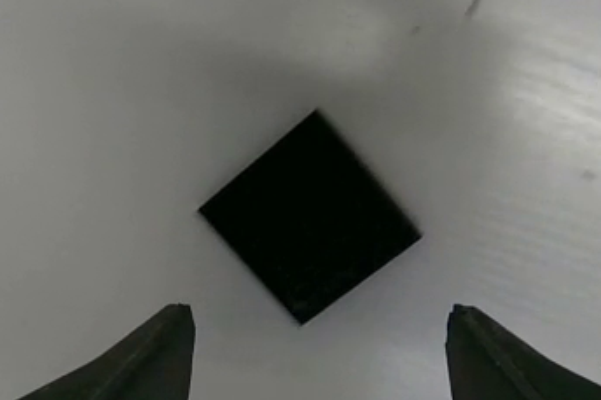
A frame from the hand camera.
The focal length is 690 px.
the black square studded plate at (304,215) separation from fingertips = 5.9 cm.
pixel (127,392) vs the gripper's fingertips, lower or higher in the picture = Lower.
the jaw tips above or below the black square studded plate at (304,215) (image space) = Below.
